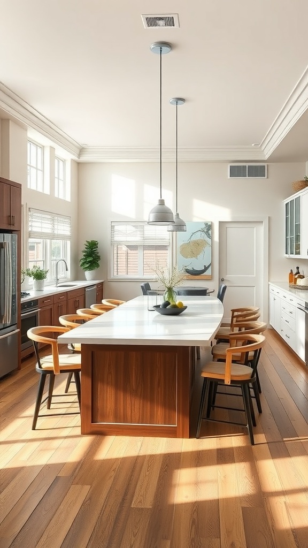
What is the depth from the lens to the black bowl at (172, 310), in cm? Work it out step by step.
Edge pixels: (153, 308), (186, 309)
Physical span across the line of sight ≈ 32.7 cm
Span in the image = √((186 − 153)² + (309 − 308)²) = 33 px
Focal length ≈ 470 px
Depth = focal length × physical span ÷ span in the image = 470 × 32.7 ÷ 33 = 465.7 cm
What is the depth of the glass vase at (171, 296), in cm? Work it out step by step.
Edge pixels: (170, 288), (170, 303)
Physical span across the line of sight ≈ 16.0 cm
Span in the image = 303 − 288 = 15 px
Depth = focal length × physical span ÷ span in the image = 470 × 16.0 ÷ 15 = 501.3 cm
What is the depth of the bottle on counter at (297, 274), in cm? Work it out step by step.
Edge pixels: (296, 266), (296, 283)
Physical span across the line of sight ≈ 28.2 cm
Span in the image = 283 − 266 = 17 px
Depth = focal length × physical span ÷ span in the image = 470 × 28.2 ÷ 17 = 779.6 cm
